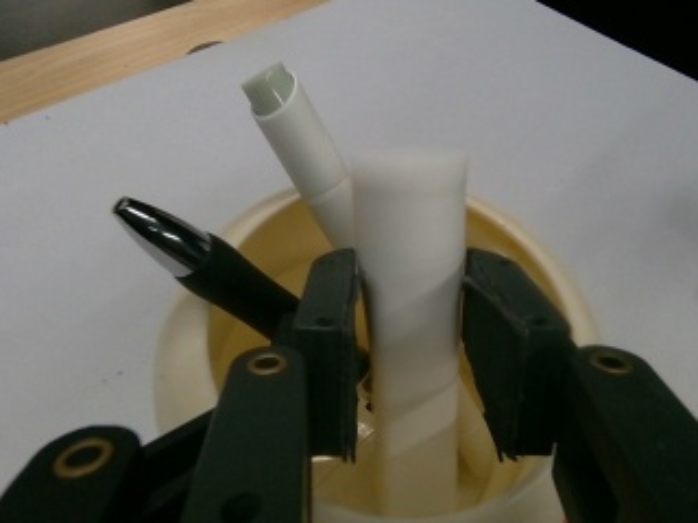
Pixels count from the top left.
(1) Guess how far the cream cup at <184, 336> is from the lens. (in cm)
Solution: About 10.2 centimetres.
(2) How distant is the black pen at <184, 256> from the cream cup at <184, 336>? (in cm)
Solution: About 2.6 centimetres.
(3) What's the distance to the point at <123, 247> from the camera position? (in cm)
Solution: About 22.5 centimetres.
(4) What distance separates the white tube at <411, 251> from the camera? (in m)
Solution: About 0.080 metres.
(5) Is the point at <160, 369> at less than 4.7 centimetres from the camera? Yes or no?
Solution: No.
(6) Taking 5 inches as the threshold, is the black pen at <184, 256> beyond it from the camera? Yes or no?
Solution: No.
